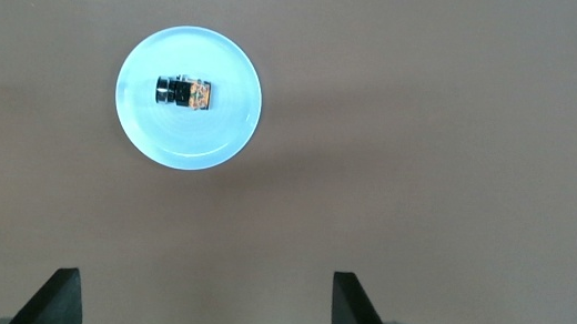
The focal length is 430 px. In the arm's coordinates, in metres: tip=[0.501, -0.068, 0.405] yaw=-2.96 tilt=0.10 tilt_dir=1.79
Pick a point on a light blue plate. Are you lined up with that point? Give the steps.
Light blue plate: at (183, 138)
Going straight down, the gripper lands at: (226, 105)
Error right in the picture ≈ -0.058 m
Error up in the picture ≈ -0.043 m
Picture right, in the arm's axes = (cos(yaw), sin(yaw)) = (cos(-2.96), sin(-2.96)) = (-0.984, -0.181)
Picture up, in the arm's axes = (-sin(yaw), cos(yaw)) = (0.181, -0.984)
Move = error right × picture right + error up × picture up = -0.058 × (-0.984, -0.181) + (-0.043) × (0.181, -0.984) = (0.049, 0.053) m
New position = tip + move = (0.501, -0.068) + (0.049, 0.053) = (0.550, -0.015) m
Length of the move = √(0.049² + 0.053²) = 0.072 m
Lined up (within 0.02 m)? 0.072 ≥ 0.02, so no
